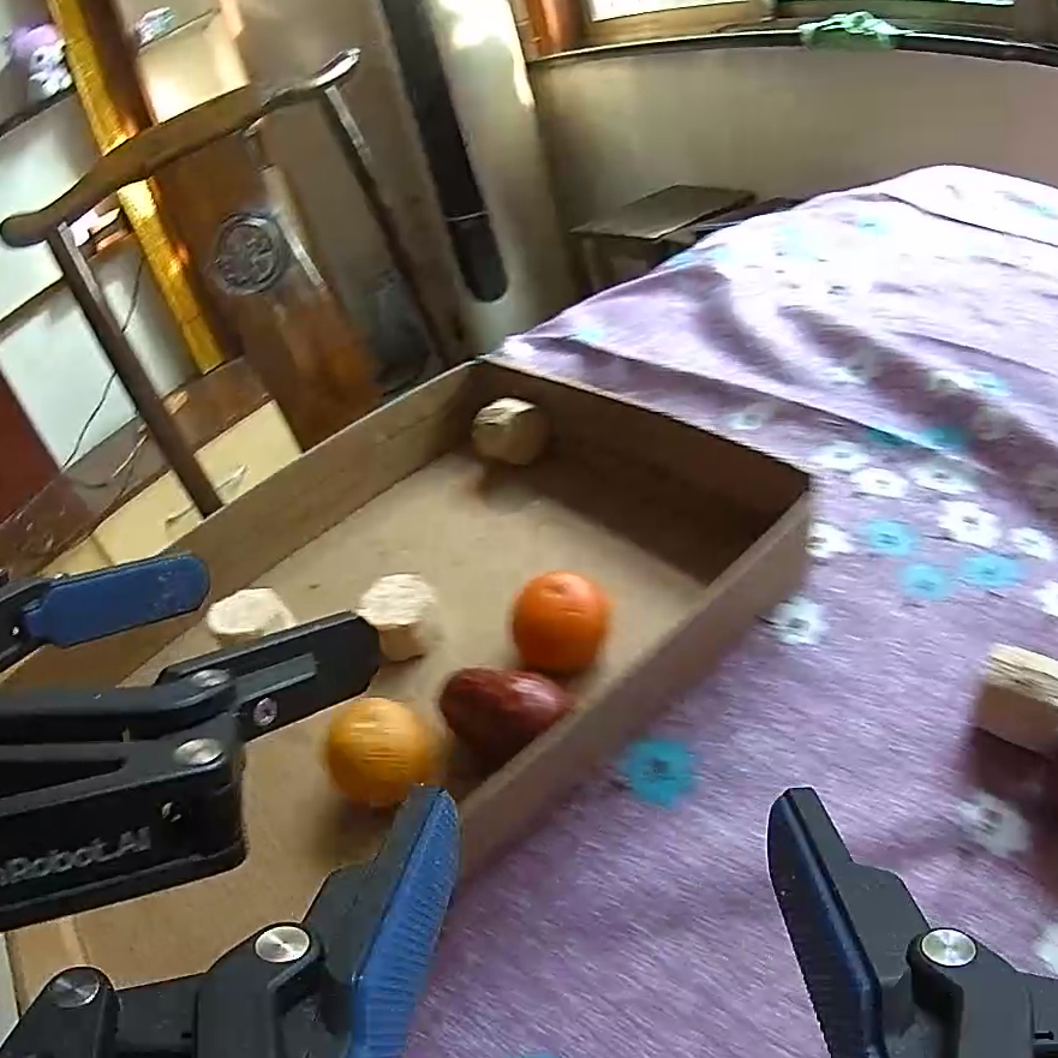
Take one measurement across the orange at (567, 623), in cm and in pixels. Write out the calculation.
Physical span ~ 3.1 cm
Endpoints: (513, 610), (605, 633)
Apparent span = sqrt((605 - 513)**2 + (633 - 610)**2) = 95 px
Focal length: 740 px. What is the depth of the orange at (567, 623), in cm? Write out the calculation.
Distance from the camera = focal length * physical span / apparent span = 740 * 3.1 / 95 = 24.1 cm
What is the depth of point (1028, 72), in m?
0.845
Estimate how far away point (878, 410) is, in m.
0.328
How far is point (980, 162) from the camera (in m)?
1.041
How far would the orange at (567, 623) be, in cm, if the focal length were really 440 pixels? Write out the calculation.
Distance from the camera = focal length * physical span / apparent span = 440 * 3.1 / 95 = 14.4 cm
